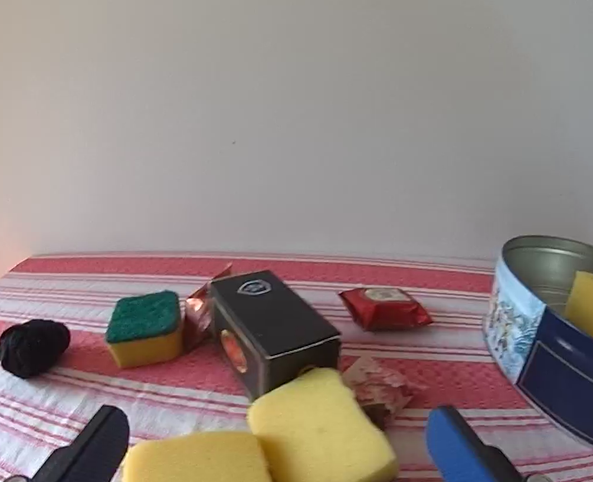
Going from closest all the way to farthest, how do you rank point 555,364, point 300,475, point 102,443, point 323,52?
point 102,443 < point 300,475 < point 555,364 < point 323,52

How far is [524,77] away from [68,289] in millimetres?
583

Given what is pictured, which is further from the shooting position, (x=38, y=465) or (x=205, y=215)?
(x=205, y=215)

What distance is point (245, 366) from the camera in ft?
0.655

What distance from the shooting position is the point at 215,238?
44.7cm

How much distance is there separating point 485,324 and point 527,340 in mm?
70

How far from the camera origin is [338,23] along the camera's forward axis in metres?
0.336

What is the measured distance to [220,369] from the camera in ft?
0.781

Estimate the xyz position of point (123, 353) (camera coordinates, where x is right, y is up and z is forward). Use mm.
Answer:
(-125, -77, 230)

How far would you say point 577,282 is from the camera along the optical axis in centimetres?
22.9

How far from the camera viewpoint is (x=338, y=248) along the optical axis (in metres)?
0.436

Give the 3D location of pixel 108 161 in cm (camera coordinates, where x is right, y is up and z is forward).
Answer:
(-23.9, 11.2, 42.1)

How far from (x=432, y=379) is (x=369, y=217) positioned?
0.745 ft

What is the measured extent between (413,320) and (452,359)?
45mm

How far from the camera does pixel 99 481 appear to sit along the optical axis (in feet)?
0.220

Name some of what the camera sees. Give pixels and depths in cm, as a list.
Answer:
- round blue biscuit tin (576, 380): 16.2 cm

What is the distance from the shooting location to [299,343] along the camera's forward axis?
0.182 metres

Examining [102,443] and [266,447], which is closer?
[102,443]
